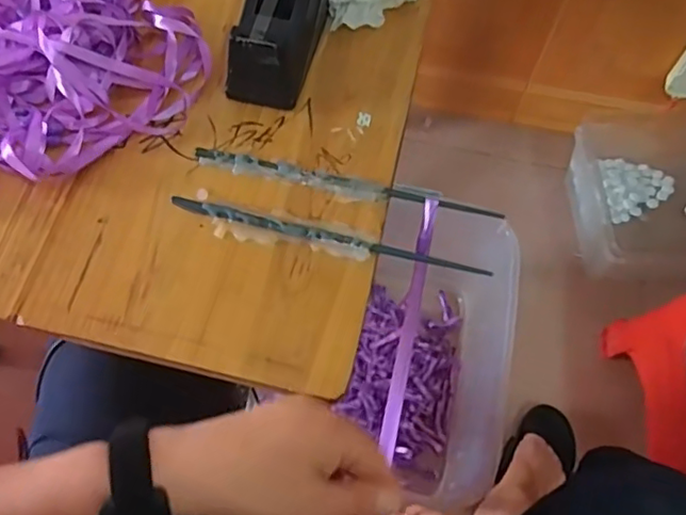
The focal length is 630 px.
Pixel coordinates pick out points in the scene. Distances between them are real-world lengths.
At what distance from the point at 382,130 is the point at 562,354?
90.4cm

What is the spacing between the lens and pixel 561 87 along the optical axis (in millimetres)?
1293

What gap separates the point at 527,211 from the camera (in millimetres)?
1361

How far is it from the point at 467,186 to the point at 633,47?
0.40 meters

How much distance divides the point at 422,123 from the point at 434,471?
726 millimetres

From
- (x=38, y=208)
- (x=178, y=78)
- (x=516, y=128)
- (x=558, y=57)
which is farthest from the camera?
(x=516, y=128)

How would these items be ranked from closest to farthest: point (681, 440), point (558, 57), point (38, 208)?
1. point (38, 208)
2. point (681, 440)
3. point (558, 57)

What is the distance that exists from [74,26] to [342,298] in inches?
12.29

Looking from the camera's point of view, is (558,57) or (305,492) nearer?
(305,492)

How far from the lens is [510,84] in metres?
1.31

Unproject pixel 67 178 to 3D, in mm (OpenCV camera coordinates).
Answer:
(-217, -62, 476)

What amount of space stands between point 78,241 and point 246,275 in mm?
130

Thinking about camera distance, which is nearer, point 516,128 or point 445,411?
point 445,411

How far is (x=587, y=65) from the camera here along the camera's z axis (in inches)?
48.90

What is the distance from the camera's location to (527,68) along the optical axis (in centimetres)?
126.9

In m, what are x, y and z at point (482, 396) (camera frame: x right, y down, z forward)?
(0.233, 0.235, 1.099)

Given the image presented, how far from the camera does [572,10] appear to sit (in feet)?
3.76

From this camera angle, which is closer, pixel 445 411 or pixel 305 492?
pixel 305 492

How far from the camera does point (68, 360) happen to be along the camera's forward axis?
1.966 ft

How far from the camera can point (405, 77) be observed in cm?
54.0

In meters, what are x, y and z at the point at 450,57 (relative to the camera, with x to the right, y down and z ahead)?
(0.208, -0.394, 1.257)

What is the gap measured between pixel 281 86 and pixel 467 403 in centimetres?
76.6

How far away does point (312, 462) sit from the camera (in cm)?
33.7
